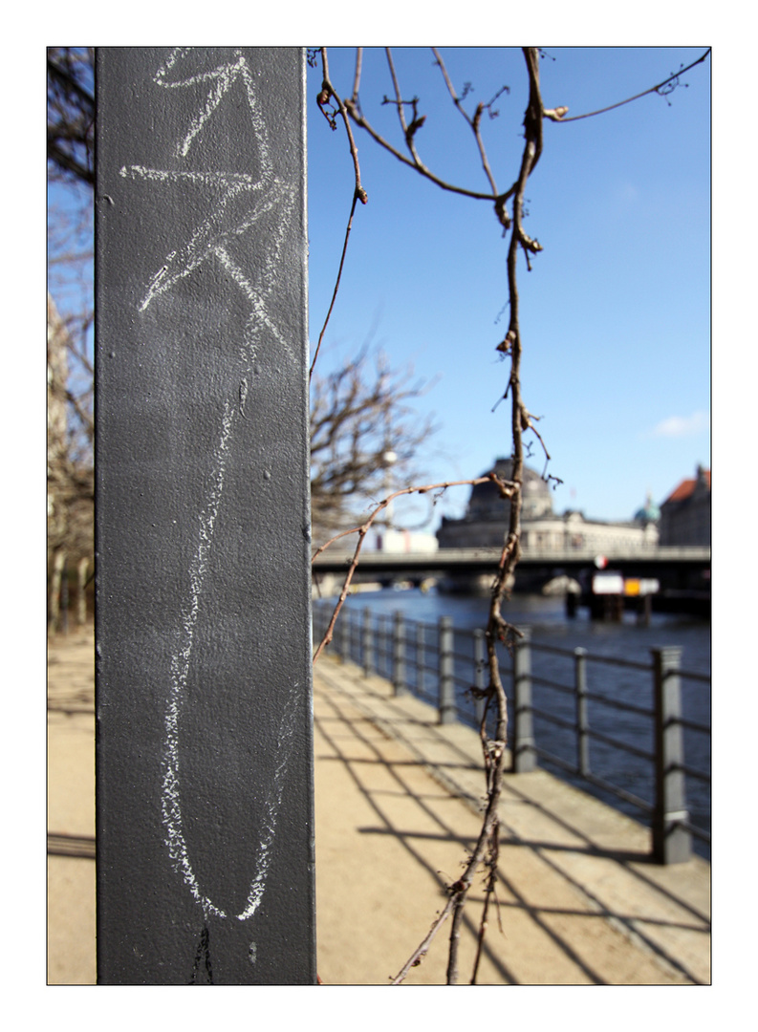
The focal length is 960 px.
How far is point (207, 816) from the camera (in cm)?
55.6
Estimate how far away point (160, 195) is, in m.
0.584
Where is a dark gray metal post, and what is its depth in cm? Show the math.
Position in the image: (204, 517)
Edge pixels: (196, 48), (210, 979)
Size in the image = sqrt((210 - 196)^2 + (979 - 48)^2) = 931 px
Actual size ≈ 54.7 cm
Depth = focal length * actual size / size in the image = 960 * 54.7 / 931 = 56.4 cm
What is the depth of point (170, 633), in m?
0.559
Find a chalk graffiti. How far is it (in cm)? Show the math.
Position in the image: (256, 289)
Edge pixels: (206, 945), (219, 66)
Size in the image = sqrt((219 - 206)^2 + (945 - 66)^2) = 879 px
Actual size ≈ 53.0 cm
Depth = focal length * actual size / size in the image = 960 * 53.0 / 879 = 57.9 cm
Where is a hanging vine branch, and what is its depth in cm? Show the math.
Position in the image: (516, 437)
Edge pixels: (437, 53), (473, 978)
Size in the image = sqrt((473 - 437)^2 + (978 - 53)^2) = 926 px
Actual size ≈ 68.6 cm
Depth = focal length * actual size / size in the image = 960 * 68.6 / 926 = 71.1 cm
